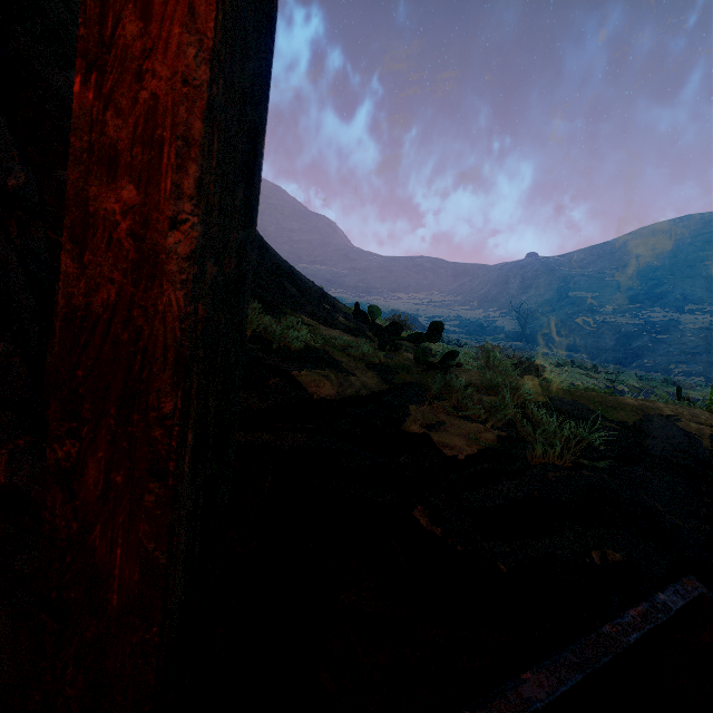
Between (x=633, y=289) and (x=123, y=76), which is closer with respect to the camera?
(x=123, y=76)

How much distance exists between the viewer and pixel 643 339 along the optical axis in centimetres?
4078

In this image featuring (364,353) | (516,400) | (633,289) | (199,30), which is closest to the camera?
(199,30)

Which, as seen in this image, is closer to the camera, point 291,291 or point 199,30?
point 199,30

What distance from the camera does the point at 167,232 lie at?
21.0 inches

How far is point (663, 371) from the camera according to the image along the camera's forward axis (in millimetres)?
34688

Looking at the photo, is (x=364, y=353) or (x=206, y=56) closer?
(x=206, y=56)

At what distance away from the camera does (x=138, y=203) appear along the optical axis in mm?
543

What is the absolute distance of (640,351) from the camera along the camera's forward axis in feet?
128

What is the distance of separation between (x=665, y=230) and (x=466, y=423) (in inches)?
3817

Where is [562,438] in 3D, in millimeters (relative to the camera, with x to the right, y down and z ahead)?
(1515, 603, 2627)

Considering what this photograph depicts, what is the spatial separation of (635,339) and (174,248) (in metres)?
52.0

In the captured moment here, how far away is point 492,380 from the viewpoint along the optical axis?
3.30m

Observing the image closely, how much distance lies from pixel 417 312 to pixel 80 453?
71949 millimetres

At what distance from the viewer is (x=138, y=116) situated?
1.77 feet

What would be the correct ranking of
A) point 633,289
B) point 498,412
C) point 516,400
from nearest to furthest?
1. point 498,412
2. point 516,400
3. point 633,289

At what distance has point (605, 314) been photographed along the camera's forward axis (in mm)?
51188

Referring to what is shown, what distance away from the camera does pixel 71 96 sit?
9.16ft

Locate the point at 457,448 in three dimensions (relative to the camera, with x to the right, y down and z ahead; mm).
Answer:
(702, 639, 2480)

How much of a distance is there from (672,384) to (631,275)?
5580 cm

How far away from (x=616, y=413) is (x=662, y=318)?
5704 centimetres

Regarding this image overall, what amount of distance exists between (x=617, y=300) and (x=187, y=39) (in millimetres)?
68881

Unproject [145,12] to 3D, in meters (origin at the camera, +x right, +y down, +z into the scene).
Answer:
(-0.31, -0.51, 0.53)
